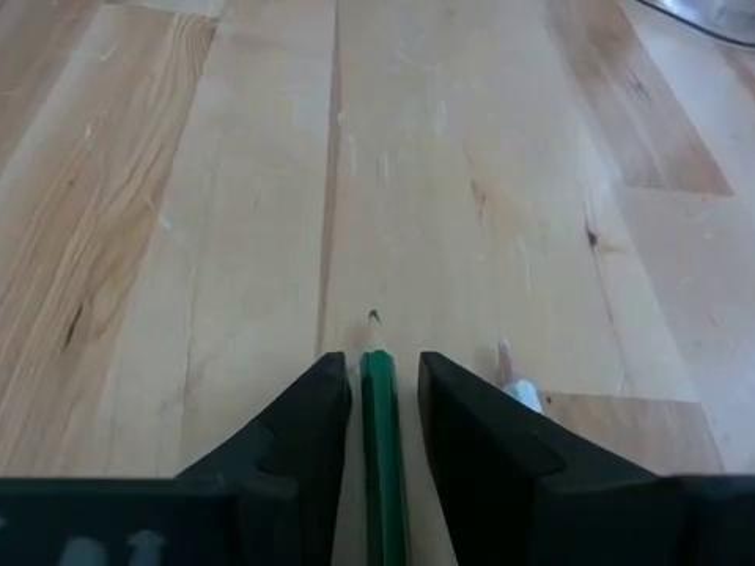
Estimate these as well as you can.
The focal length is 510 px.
Query: What side-to-side motion aligns the claw with the green pencil at 375,425? Answer in cm. Leave out the unit. Positive means left.
Result: +0.4
